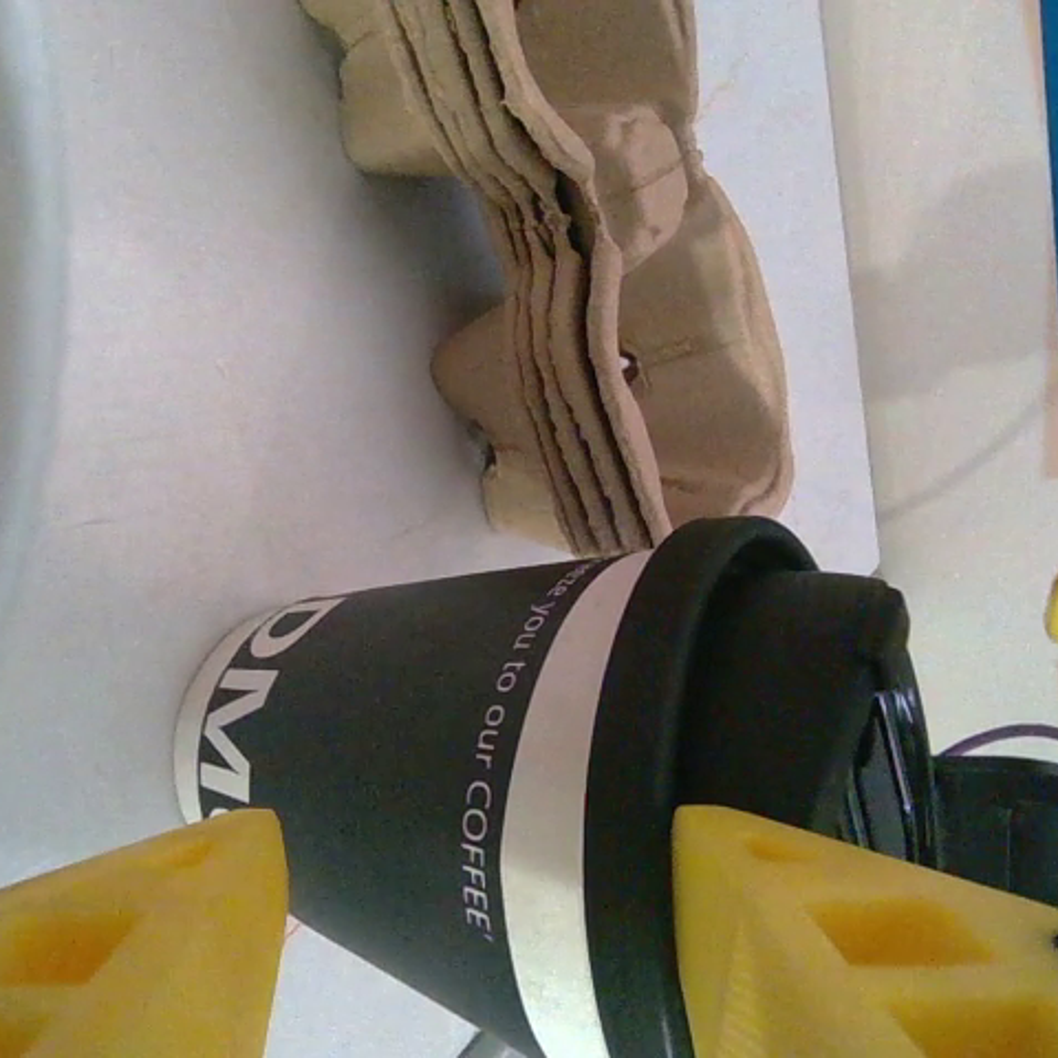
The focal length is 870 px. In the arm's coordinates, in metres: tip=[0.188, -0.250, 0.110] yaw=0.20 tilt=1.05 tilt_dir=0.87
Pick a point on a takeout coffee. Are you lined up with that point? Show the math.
Takeout coffee: at (461, 750)
Going straight down, the gripper lands at: (29, 772)
Offset right in the picture ≈ 0.019 m
Offset up in the picture ≈ 0.007 m
Picture right, in the arm's axes = (cos(yaw), sin(yaw)) = (cos(0.20), sin(0.20)) = (0.980, 0.199)
Picture up, in the arm's axes = (-sin(yaw), cos(yaw)) = (-0.199, 0.980)
Move = offset right × picture right + offset up × picture up = 0.019 × (0.980, 0.199) + 0.007 × (-0.199, 0.980) = (0.017, 0.011) m
New position = tip + move = (0.188, -0.250) + (0.017, 0.011) = (0.205, -0.239) m
Distance to move = √(0.017² + 0.011²) = 0.02025 m
Lined up (within 0.02 m)? 0.02025 ≥ 0.02, so no
